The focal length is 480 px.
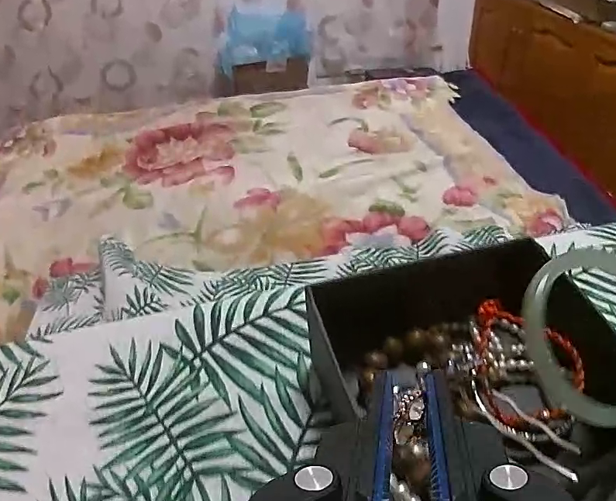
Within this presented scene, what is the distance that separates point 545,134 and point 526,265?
67.92 inches

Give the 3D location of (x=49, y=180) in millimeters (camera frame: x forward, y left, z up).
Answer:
(970, 600, 159)

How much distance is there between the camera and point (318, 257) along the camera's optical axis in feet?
2.45

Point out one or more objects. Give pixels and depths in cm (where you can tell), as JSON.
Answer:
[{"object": "black open box", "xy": [411, 292], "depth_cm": 23.5}, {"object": "small silver-and-stone jewel", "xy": [409, 407]}, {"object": "red cord bracelet", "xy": [491, 319]}, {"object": "floral bedspread", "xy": [225, 174], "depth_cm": 98.3}, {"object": "pale green jade bangle", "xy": [597, 413]}]

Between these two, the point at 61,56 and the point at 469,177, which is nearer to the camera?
the point at 469,177

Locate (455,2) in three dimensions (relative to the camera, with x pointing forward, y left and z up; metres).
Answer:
(1.940, -0.633, 1.169)

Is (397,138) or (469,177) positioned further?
(397,138)

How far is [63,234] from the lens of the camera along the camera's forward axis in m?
0.83

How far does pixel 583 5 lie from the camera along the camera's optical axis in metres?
1.33

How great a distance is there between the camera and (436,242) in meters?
0.72

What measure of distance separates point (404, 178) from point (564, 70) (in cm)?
106.6

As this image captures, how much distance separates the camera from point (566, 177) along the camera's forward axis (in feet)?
3.07

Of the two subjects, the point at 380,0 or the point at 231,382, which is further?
the point at 380,0

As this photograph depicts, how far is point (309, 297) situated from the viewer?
0.712 feet

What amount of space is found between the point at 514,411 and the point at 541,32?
6.048ft

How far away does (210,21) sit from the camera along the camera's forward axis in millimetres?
1782

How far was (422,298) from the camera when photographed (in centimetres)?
23.8

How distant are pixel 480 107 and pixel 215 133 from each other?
0.71 meters
